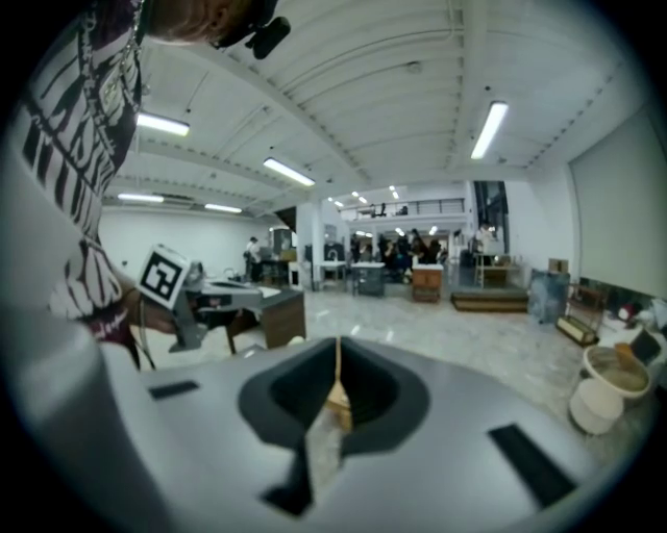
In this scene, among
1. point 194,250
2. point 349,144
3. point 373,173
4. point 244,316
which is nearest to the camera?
point 244,316

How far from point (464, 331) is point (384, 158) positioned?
3.217m

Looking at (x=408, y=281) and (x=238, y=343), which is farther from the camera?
(x=408, y=281)

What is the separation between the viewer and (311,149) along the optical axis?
231.8 cm

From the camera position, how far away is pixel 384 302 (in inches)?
126.06

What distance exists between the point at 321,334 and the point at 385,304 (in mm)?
1610

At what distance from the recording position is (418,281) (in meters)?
2.969

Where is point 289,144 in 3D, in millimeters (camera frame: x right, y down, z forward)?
(-796, -1918, 2119)

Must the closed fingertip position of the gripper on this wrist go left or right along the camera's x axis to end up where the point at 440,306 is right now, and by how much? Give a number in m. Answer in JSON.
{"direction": "right", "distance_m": 2.003}

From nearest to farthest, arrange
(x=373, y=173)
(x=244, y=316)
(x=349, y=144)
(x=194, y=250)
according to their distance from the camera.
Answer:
(x=244, y=316)
(x=349, y=144)
(x=373, y=173)
(x=194, y=250)

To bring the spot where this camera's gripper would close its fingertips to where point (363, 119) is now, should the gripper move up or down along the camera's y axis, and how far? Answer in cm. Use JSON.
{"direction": "up", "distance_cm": 196.3}

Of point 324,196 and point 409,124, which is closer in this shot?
point 409,124

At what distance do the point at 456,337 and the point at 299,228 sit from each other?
476.9cm

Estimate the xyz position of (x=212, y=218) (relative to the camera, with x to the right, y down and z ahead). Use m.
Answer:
(-4.483, -1.581, 4.570)

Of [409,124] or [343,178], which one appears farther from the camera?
[343,178]

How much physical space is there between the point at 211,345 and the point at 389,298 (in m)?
3.415

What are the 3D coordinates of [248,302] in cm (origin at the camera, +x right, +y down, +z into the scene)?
(-14.6, 6.5, 23.0)

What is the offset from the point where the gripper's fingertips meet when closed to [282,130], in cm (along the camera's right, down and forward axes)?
(-78.6, -194.3, 167.3)

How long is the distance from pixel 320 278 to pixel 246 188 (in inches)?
128.81

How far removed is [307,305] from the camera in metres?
3.167

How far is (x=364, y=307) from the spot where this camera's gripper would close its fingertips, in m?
3.039

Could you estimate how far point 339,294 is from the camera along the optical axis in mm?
3945

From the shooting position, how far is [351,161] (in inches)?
106.31

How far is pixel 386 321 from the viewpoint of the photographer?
2336mm

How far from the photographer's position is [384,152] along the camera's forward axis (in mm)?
2419

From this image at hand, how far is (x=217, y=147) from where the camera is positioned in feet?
5.987

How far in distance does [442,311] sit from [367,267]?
1778 mm
